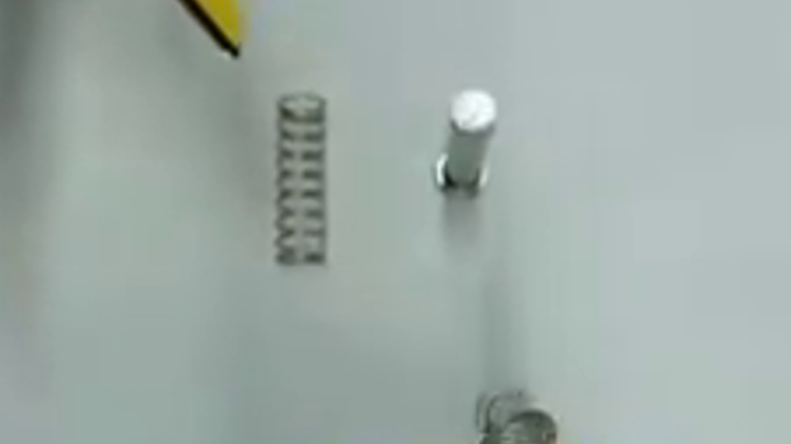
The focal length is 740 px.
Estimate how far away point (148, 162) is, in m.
0.23
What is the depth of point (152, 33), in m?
0.24
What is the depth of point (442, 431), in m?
0.21
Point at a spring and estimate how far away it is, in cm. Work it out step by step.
Position in the image: (302, 117)
Endpoints: (301, 96), (301, 263)
Size in pixels = 263 - 96 = 167 px
Real size: about 5.4 cm
Distance = focal length * real size / size in pixels = 740 * 5.4 / 167 = 23.9 cm
